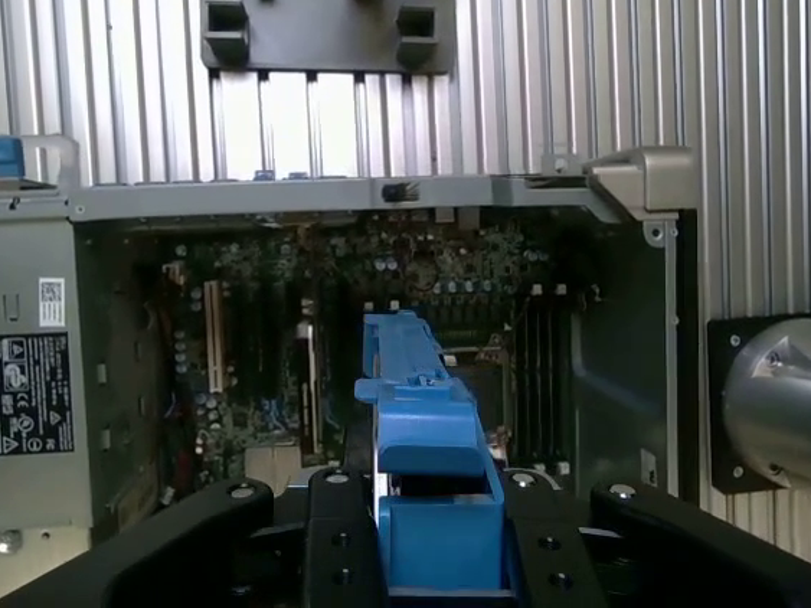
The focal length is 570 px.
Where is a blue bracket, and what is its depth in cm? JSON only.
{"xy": [441, 543], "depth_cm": 10.3}
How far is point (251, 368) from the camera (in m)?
0.452
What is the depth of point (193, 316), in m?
0.441
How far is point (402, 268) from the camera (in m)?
0.455
